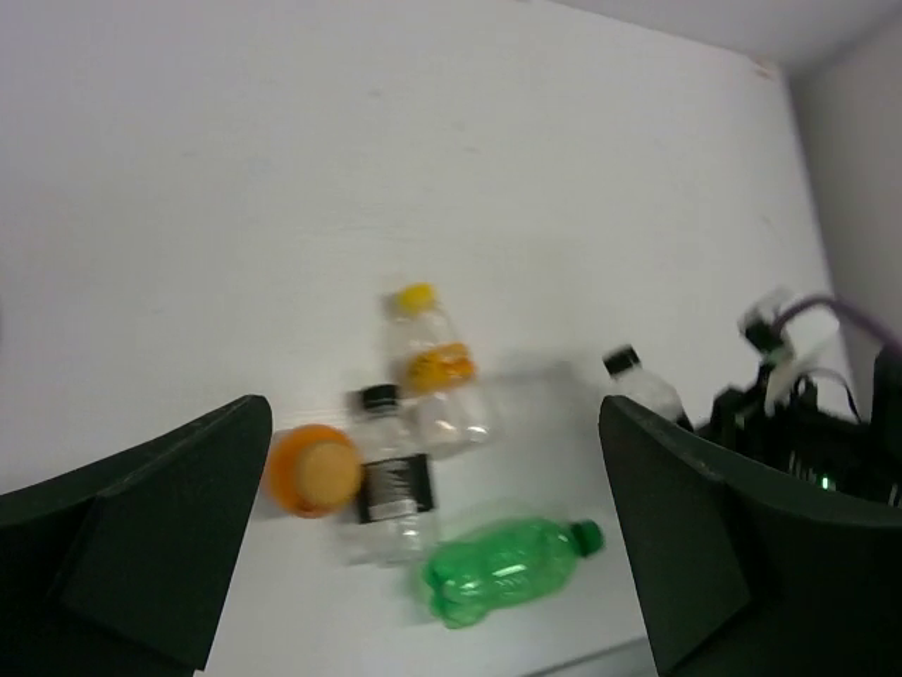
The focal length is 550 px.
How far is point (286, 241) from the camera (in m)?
0.453
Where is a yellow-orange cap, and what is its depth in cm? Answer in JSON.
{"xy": [415, 299], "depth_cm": 45.4}
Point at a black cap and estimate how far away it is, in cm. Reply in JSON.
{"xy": [622, 360], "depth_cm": 49.0}
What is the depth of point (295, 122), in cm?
47.5
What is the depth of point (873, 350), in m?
0.712
